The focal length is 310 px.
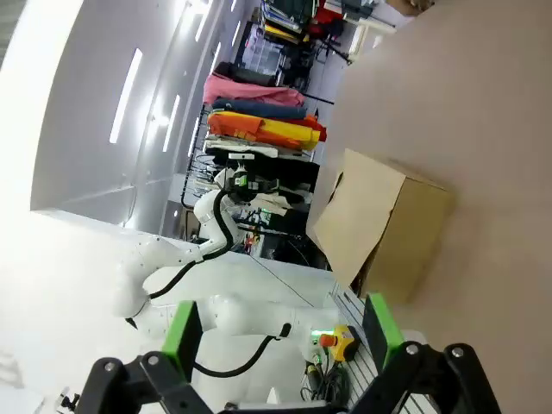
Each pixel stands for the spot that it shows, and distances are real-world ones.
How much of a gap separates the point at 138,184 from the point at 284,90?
325.3cm

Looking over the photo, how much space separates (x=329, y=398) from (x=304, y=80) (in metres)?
7.299

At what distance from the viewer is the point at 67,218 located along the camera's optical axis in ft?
6.298

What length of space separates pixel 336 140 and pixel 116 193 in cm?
348.3

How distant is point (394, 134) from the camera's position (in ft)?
1.904

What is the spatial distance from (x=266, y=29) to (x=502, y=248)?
5462 mm

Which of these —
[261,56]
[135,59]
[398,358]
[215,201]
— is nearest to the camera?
[398,358]

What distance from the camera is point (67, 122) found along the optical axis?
2.099m

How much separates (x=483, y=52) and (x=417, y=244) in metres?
0.294

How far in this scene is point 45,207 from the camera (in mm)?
2029

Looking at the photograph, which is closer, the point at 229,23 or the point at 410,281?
the point at 410,281

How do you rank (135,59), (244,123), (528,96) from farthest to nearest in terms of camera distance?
1. (135,59)
2. (244,123)
3. (528,96)

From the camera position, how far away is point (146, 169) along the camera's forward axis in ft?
15.401

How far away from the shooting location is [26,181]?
1.739 meters

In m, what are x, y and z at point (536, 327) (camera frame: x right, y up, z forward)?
(0.239, -0.105, 0.201)

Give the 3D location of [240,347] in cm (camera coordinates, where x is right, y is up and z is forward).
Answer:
(-25.8, -93.8, 203.9)

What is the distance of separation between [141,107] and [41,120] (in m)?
2.148

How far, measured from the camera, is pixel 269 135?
202.9 cm

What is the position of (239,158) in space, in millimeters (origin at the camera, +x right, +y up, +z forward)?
(-253, 370, 2065)

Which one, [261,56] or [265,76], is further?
[261,56]

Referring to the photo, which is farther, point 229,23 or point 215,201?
point 229,23

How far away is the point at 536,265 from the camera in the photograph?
220 millimetres

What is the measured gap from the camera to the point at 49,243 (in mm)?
1807
